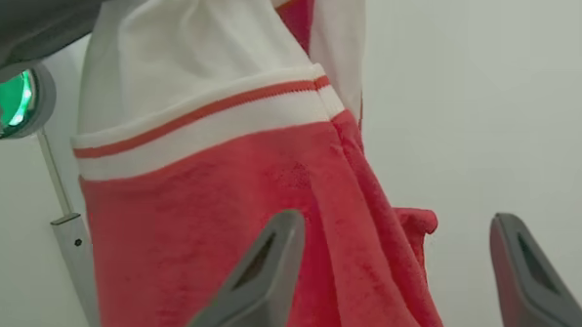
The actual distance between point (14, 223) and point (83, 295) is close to 16.6 centimetres.
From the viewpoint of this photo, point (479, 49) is 51.3 centimetres away.
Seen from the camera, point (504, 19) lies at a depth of 48.7 centimetres.
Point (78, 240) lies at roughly 89.5 centimetres from the camera.
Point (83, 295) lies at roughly 89.7 centimetres from the camera.
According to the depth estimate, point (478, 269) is 59.3 centimetres from the camera.
